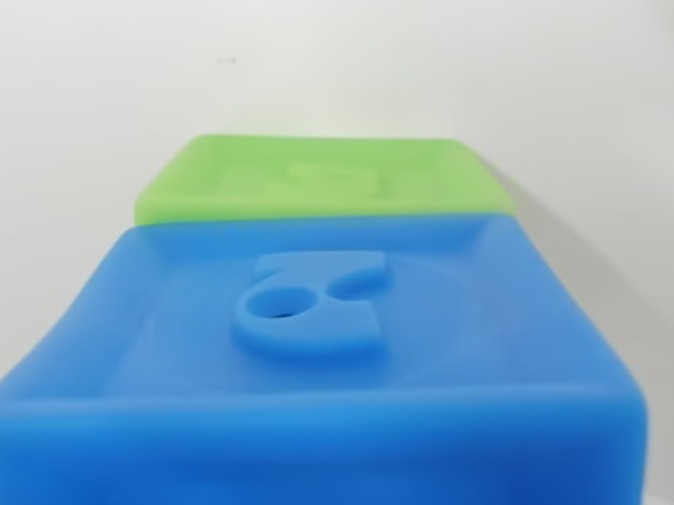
the spot at (625, 127) camera depth (inches): 6.2
3D dist the spot at (358, 131) to the spot at (520, 210) (inches): 1.4
distance from camera to the spot at (358, 131) (inches): 6.2
distance between the spot at (46, 10) and the spot at (414, 5) (inches): 2.7
measured distance the spot at (627, 267) to the spot at (625, 127) (inches): 1.1
sensor-to-spot at (627, 267) distance (inches): 6.6
measured depth of the spot at (520, 210) (inches): 6.4
the spot at (46, 10) camera range (inches): 5.9
